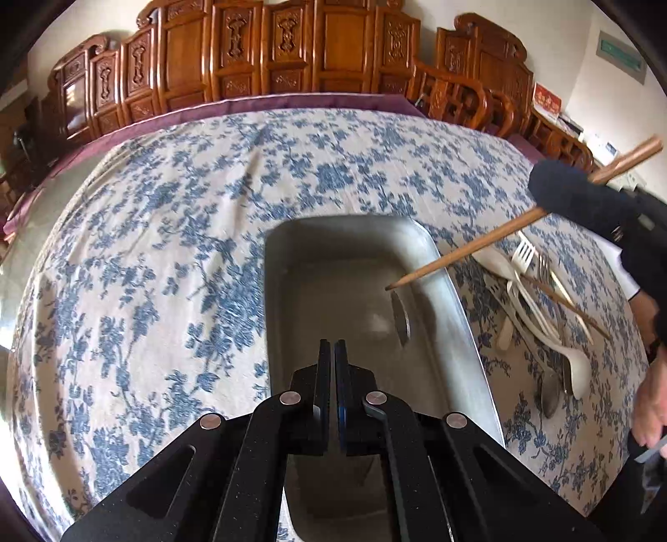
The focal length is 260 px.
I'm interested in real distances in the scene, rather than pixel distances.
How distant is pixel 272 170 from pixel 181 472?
329 millimetres

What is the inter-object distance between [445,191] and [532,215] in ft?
0.88

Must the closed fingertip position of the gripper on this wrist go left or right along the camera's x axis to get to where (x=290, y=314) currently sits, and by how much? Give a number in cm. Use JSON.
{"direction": "left", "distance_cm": 3.3}

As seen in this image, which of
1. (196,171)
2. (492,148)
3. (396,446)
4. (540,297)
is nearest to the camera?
(396,446)

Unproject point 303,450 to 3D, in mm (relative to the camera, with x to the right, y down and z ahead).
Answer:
(-9, 52, 67)

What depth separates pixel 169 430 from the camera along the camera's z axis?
134 mm

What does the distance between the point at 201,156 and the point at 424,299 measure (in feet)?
1.20

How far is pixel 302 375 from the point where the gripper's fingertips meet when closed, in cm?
3.6

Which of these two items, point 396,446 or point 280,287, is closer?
point 396,446

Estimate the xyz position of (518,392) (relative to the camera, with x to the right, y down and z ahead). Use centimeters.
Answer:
(16.5, 9.7, 16.9)

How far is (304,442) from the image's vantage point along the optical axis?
0.07m

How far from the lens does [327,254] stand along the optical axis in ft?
0.69

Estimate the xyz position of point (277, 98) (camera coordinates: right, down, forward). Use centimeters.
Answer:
(-21.9, -72.4, 79.4)

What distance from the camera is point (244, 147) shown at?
336 millimetres

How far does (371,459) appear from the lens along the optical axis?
140mm

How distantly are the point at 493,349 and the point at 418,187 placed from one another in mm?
223

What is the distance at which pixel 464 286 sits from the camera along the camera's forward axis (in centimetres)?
22.7

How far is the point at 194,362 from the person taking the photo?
0.17 meters

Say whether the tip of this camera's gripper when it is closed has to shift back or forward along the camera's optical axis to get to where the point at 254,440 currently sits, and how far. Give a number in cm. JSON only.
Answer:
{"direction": "back", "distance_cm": 7.1}

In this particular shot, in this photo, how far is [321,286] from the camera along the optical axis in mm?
210

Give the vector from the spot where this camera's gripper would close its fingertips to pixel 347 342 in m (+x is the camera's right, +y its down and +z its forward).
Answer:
(0.011, 0.009, 0.056)

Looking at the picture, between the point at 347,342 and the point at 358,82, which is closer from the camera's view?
the point at 347,342

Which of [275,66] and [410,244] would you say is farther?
[275,66]

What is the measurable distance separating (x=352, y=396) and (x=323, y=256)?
141 millimetres

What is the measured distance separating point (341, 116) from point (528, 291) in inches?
17.70

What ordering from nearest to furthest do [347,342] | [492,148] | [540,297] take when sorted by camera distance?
[347,342] → [540,297] → [492,148]

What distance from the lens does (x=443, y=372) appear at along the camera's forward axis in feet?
0.56
